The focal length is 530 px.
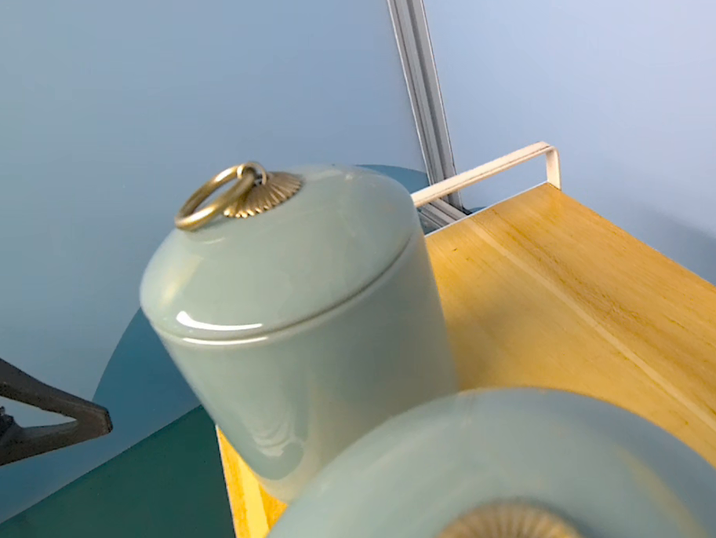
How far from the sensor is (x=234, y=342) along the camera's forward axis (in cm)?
13.4

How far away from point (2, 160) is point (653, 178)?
600 millimetres

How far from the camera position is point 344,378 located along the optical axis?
14.0 cm

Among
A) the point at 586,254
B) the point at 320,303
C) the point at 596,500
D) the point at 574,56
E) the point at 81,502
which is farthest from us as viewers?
the point at 81,502

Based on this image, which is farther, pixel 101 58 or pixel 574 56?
pixel 101 58

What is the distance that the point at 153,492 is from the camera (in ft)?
2.30

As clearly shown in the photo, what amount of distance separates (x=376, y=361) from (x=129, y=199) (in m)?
0.57

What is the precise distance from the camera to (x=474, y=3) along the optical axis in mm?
545

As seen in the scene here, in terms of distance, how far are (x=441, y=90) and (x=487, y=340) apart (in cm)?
52.7

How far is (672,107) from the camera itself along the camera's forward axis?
36.4 centimetres

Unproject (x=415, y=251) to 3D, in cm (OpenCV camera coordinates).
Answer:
(1.6, -0.4, 14.2)

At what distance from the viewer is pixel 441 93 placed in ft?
2.21

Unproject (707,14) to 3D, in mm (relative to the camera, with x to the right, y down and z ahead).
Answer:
(229, -158, 310)

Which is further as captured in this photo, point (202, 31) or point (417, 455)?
point (202, 31)

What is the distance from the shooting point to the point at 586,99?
1.462 ft

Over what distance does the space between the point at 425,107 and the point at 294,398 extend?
599mm

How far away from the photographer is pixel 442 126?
69.7cm

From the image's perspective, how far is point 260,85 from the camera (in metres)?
0.65

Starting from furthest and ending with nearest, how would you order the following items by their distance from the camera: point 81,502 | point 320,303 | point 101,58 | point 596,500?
point 81,502 → point 101,58 → point 320,303 → point 596,500

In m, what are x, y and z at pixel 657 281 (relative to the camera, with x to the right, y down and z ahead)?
(0.123, 0.004, 0.195)

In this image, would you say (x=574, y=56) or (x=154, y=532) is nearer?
(x=574, y=56)

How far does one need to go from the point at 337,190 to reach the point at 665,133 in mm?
346

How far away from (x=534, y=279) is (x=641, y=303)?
4.8 centimetres
